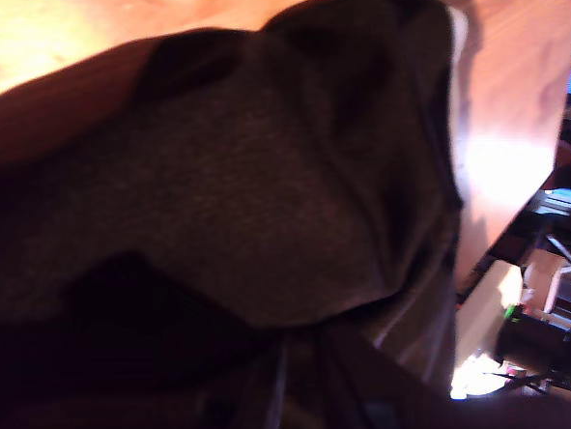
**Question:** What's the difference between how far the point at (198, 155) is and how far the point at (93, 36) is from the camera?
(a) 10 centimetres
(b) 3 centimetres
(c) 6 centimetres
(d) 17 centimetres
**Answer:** (b) 3 centimetres

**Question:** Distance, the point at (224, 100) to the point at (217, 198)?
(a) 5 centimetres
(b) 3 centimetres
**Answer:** (b) 3 centimetres

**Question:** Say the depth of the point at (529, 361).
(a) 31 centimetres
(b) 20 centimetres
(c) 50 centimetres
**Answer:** (c) 50 centimetres

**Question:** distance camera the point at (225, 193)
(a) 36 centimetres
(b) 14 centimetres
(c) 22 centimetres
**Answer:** (b) 14 centimetres

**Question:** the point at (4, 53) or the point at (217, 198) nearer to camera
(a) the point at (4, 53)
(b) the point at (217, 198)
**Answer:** (a) the point at (4, 53)

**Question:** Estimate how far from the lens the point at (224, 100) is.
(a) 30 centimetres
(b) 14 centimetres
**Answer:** (b) 14 centimetres

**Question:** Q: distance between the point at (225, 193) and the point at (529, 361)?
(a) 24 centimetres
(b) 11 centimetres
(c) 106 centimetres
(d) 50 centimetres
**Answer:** (d) 50 centimetres

